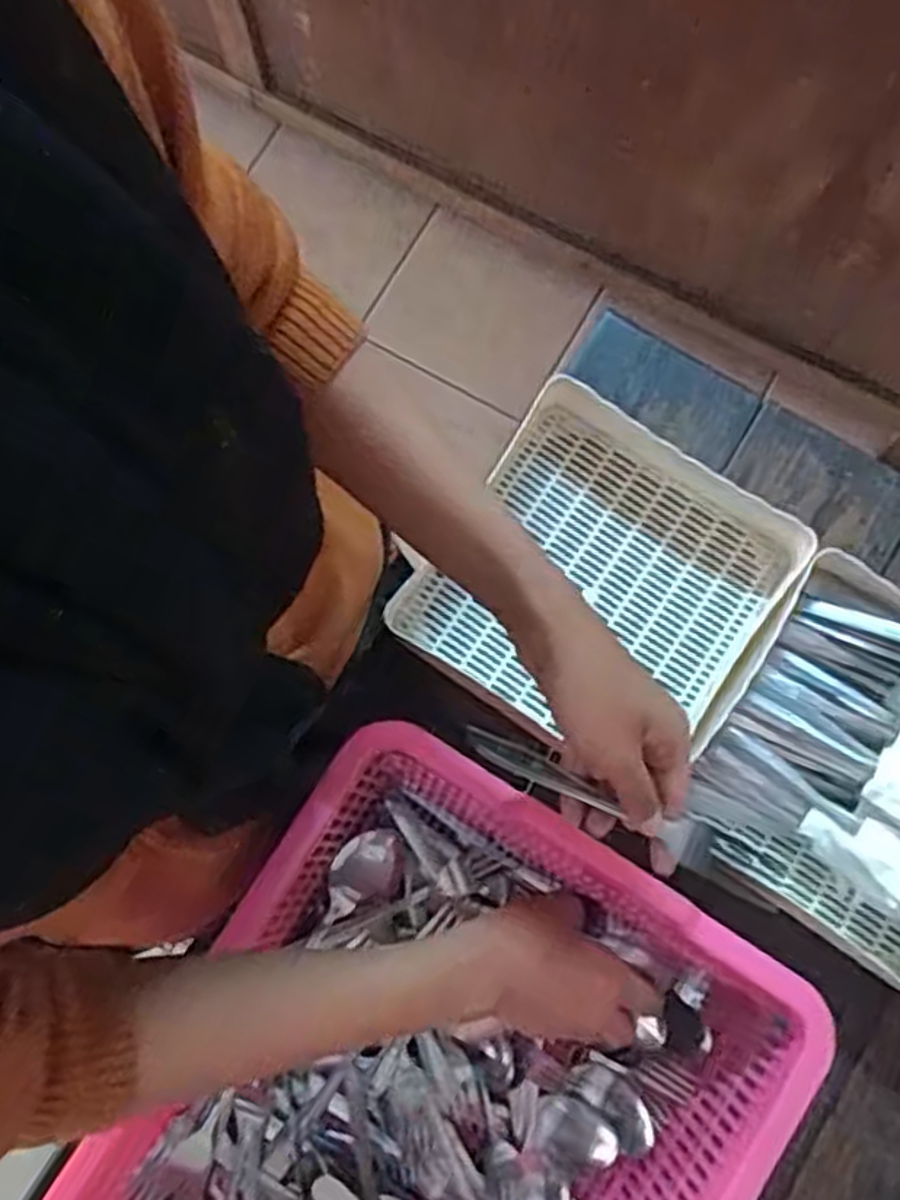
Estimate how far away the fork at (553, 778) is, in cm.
47.3
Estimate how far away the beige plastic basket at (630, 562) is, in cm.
64.7
